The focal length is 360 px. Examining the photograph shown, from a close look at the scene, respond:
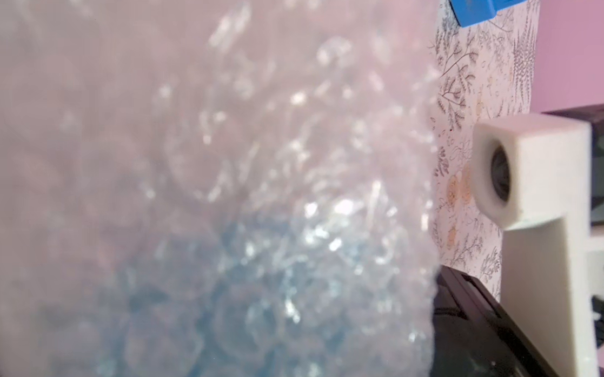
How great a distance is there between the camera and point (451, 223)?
324 millimetres

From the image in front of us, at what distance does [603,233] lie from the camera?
0.352 feet

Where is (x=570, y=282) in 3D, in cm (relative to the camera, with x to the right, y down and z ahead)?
(7.7, 2.5, 10.9)

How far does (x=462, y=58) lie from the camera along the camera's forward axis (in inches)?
12.33

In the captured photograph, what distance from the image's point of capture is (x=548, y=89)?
0.56 meters

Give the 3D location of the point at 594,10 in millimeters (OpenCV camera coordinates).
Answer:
(390, -224, 522)

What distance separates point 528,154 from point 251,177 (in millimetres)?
82

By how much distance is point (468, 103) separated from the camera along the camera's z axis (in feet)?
1.08

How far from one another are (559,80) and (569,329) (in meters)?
0.55

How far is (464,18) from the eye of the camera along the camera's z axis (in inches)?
11.39

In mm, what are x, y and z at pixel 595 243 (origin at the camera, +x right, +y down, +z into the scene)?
(81, 15, 107)

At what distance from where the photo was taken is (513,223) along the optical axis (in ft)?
0.35

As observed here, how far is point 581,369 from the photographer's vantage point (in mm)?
110

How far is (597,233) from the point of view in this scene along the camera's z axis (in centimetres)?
10.7
